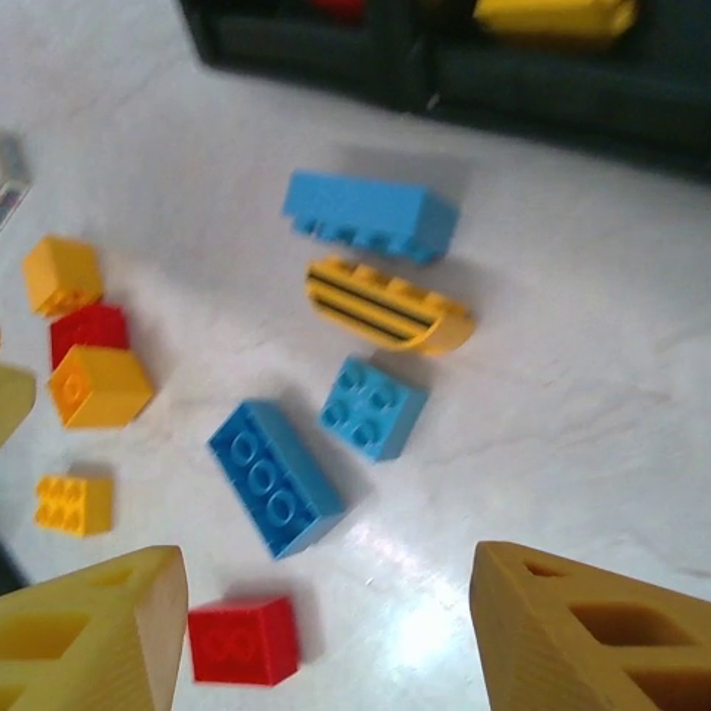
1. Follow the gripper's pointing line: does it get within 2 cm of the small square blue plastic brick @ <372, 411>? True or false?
false
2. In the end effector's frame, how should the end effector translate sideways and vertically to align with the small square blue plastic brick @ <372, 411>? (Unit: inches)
0.7 in to the right and 1.7 in down.
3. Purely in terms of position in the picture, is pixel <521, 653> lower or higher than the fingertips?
Lower.
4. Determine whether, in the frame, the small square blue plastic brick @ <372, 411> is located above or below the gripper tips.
Above.
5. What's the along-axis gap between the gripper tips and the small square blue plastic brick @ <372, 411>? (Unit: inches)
About 4.9 in.
